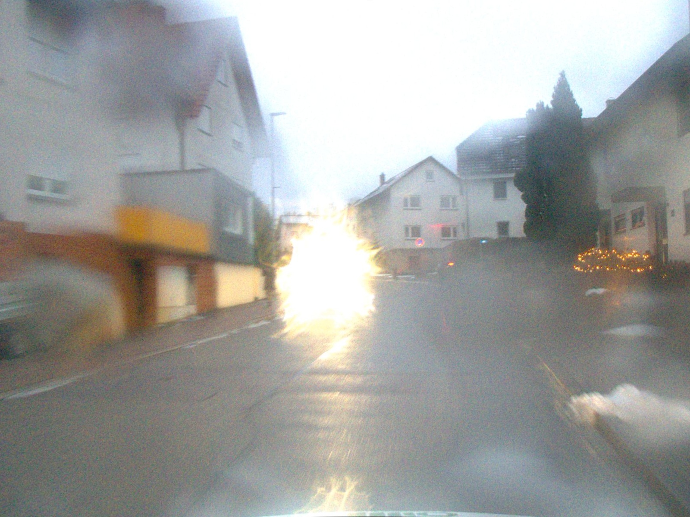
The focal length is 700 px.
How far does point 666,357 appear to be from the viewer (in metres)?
9.37

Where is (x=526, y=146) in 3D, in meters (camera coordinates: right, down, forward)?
(6.91, -4.07, 26.31)

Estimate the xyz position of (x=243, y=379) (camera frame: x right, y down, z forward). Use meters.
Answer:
(-1.33, 1.51, 9.17)

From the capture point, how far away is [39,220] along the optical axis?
16819 millimetres

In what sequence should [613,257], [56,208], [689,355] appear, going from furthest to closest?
[613,257] → [56,208] → [689,355]

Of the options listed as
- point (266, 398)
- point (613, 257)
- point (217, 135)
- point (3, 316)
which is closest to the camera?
point (266, 398)

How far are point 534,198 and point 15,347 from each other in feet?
63.2

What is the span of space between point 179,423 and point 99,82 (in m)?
14.4

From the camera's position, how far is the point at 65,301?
13.0m

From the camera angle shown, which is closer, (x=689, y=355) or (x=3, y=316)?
(x=689, y=355)

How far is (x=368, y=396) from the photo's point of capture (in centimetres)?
782

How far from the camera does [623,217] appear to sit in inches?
1034

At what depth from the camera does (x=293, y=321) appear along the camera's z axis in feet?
61.4

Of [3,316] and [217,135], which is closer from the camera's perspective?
[3,316]

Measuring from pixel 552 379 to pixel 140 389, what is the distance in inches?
199

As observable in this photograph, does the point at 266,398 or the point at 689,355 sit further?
the point at 689,355

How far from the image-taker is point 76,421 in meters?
6.99

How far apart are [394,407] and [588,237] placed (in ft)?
65.4

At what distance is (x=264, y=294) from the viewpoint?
96.7 feet

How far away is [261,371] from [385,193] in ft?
202

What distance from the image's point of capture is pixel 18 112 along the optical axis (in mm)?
14550

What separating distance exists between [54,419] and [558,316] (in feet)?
38.5

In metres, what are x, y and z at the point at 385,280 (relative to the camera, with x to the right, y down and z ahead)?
(3.14, 1.61, 54.28)
